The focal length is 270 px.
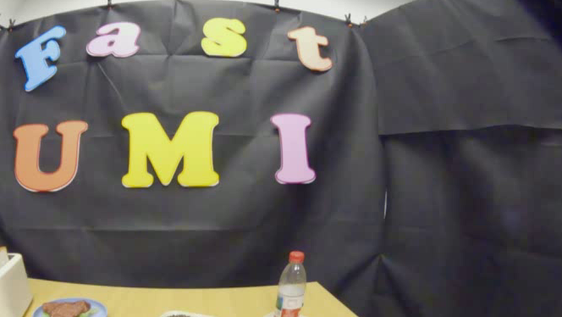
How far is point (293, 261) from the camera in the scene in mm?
535

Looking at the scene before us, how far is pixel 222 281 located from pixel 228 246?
16.4cm

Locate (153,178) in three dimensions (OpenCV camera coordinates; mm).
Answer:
(-447, 71, 890)

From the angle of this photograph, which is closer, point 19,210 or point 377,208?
point 19,210

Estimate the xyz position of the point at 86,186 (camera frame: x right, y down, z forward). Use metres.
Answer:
(-0.671, 0.083, 0.776)

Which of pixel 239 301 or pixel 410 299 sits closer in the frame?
pixel 239 301

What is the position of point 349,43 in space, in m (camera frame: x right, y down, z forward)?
(0.391, -0.686, 1.252)

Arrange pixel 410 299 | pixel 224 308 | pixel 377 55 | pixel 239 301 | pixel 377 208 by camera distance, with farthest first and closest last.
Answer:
pixel 377 55
pixel 377 208
pixel 410 299
pixel 239 301
pixel 224 308

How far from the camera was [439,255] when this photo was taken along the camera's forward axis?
808mm

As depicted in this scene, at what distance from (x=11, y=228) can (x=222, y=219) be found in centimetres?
83.0

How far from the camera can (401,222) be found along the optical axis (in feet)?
3.315

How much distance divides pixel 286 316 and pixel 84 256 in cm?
75.7

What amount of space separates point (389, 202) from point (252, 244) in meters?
0.610

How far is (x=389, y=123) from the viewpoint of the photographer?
1115 millimetres

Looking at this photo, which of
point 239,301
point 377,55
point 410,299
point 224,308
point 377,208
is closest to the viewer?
point 224,308

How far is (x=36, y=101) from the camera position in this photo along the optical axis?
719mm

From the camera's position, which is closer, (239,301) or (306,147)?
(239,301)

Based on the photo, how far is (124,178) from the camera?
0.846 m

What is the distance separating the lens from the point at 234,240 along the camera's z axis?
95.4 centimetres

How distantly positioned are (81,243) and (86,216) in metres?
0.119

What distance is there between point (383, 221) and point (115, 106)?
119.1 centimetres

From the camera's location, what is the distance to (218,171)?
98.2 centimetres

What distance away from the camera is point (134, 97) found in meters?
0.895
